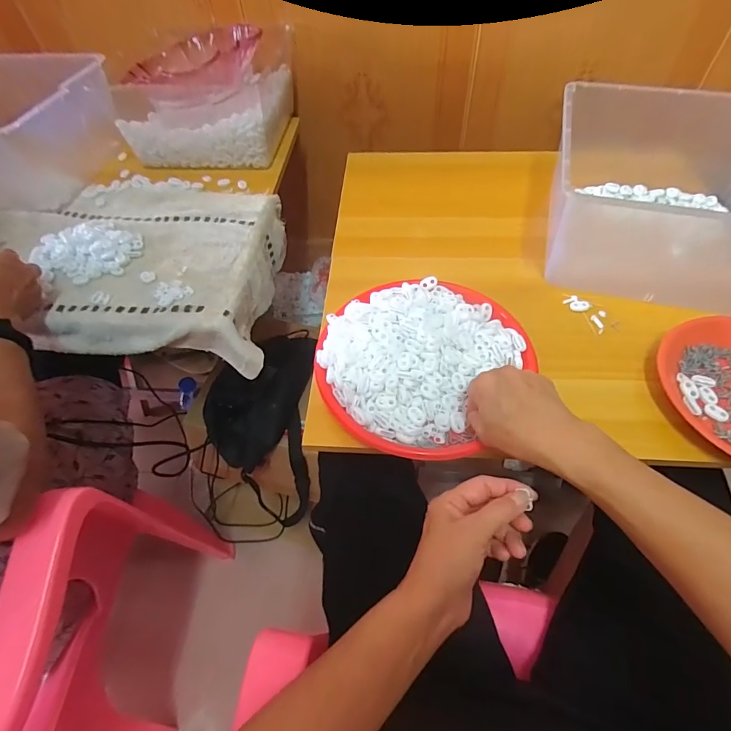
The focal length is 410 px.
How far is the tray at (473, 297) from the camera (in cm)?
46.3
